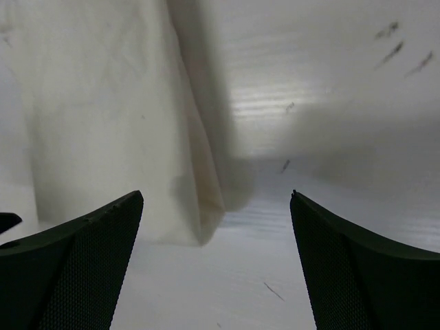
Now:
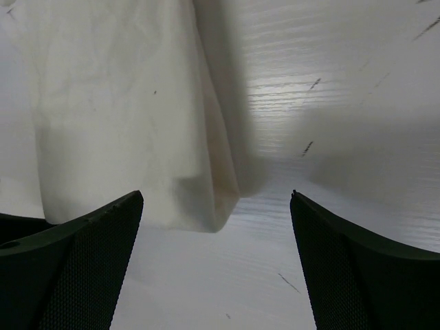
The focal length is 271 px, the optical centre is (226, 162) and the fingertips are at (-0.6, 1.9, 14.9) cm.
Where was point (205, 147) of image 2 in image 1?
[190, 166]
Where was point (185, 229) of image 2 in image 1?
[174, 243]
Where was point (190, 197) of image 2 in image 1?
[179, 213]
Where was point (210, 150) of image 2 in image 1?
[195, 169]
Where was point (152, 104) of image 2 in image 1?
[140, 126]
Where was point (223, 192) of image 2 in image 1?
[210, 207]
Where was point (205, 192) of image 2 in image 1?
[191, 207]
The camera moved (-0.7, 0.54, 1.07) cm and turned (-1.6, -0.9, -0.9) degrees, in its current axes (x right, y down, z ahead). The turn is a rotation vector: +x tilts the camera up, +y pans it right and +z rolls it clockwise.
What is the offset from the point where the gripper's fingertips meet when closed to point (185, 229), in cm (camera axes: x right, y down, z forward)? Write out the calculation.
Match in image 1: (174, 243)
Lens distortion: small
With the camera's turn undone = (174, 243) rotated by (1.6, 0.9, 0.9) degrees = (178, 234)
Shift in x = 178 - 185 = -7 px, too small to triangulate
Depth ≈ 17.0 cm
Right of the camera = (x - centre x) * depth / focal length = (185 - 226) * 17.0 / 271 = -2.6 cm
Down from the camera = (y - centre y) * depth / focal length = (229 - 162) * 17.0 / 271 = 4.2 cm
Offset = (right, down, depth) - fingertips = (-2.6, 4.2, 17.0) - (-0.6, 1.9, 14.9) = (-2.0, 2.3, 2.1) cm
Between the fingers? no
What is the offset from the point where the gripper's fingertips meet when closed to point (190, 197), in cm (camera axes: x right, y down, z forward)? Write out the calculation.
Match in image 1: (179, 213)
Lens distortion: small
With the camera's turn undone = (179, 213) rotated by (1.6, 0.9, 0.9) degrees = (183, 204)
Shift in x = 183 - 190 = -7 px, too small to triangulate
Depth ≈ 16.2 cm
Right of the camera = (x - centre x) * depth / focal length = (190 - 226) * 16.2 / 271 = -2.2 cm
Down from the camera = (y - centre y) * depth / focal length = (197 - 162) * 16.2 / 271 = 2.1 cm
Offset = (right, down, depth) - fingertips = (-2.2, 2.1, 16.2) - (-0.6, 1.9, 14.9) = (-1.6, 0.2, 1.3) cm
Between the fingers? maybe
